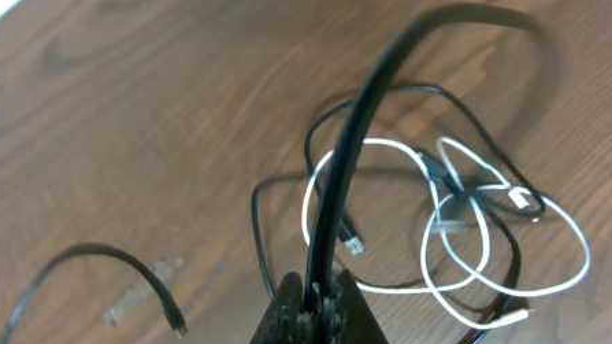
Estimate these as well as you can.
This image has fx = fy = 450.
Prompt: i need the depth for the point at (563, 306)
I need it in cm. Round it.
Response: 32 centimeters

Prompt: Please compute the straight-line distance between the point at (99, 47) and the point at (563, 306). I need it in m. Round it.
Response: 0.44 meters

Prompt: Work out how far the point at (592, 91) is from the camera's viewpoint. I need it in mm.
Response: 338 millimeters

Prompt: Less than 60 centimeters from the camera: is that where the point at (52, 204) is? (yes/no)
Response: Yes

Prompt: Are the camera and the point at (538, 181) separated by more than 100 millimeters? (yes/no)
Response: Yes

